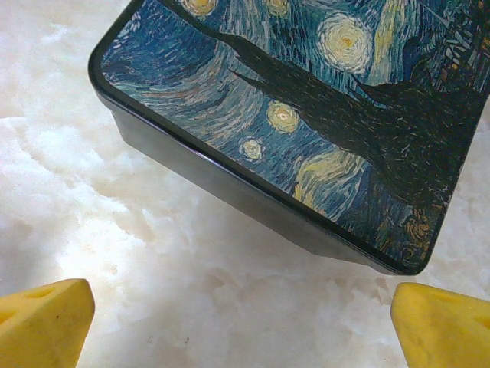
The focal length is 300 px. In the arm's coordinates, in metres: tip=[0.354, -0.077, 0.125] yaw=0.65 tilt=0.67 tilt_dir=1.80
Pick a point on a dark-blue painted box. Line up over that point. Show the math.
Dark-blue painted box: at (305, 116)
Spot straight below the gripper: (190, 261)
Gap right in the picture ≈ 0.039 m
Gap up in the picture ≈ 0.072 m
Picture right, in the arm's axes = (cos(yaw), sin(yaw)) = (cos(0.65), sin(0.65)) = (0.796, 0.605)
Picture up, in the arm's axes = (-sin(yaw), cos(yaw)) = (-0.605, 0.796)
Move = gap right × picture right + gap up × picture up = 0.039 × (0.796, 0.605) + 0.072 × (-0.605, 0.796) = (-0.013, 0.081) m
Target = tip + move = (0.354, -0.077) + (-0.013, 0.081) = (0.341, 0.004) m
Length of the move = √((-0.013)² + 0.081²) = 0.082 m
Already lined up (within 0.02 m)? 0.082 ≥ 0.02, so no
